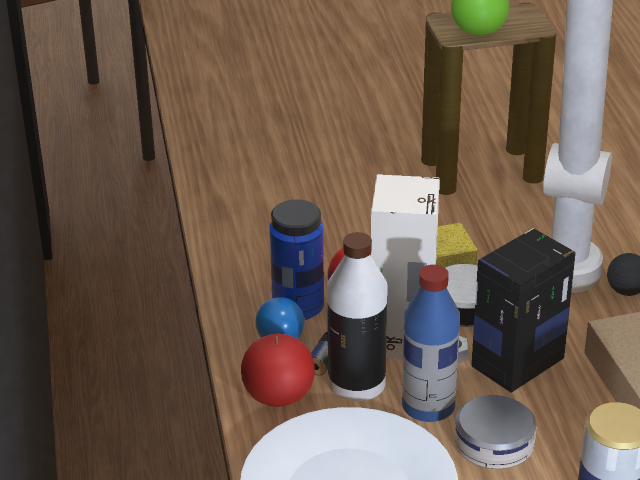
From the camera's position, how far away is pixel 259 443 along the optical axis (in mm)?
1587

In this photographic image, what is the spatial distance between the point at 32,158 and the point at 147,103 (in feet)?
1.403

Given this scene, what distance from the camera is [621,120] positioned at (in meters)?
2.148

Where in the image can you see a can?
(495, 432)

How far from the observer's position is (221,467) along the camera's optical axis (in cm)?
256.4

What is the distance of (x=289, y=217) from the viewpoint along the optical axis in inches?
67.61

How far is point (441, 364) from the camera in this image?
1.595m

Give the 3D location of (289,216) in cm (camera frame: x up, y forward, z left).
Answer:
(2.7, 171.9, 3.5)

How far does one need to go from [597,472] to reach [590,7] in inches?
18.84

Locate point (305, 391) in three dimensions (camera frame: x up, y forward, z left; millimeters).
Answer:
(-164, 1642, 16)

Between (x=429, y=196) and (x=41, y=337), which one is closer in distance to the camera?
(x=429, y=196)

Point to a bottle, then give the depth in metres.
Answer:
(357,323), 1.605 metres

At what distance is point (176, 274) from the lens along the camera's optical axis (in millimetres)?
3009

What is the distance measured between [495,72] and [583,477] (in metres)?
0.917

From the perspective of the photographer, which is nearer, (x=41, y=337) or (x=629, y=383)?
(x=629, y=383)

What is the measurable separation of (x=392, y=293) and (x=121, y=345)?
125.1 centimetres

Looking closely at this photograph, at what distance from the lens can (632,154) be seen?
2075 millimetres

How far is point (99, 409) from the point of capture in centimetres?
268.6

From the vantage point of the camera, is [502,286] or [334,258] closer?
[502,286]
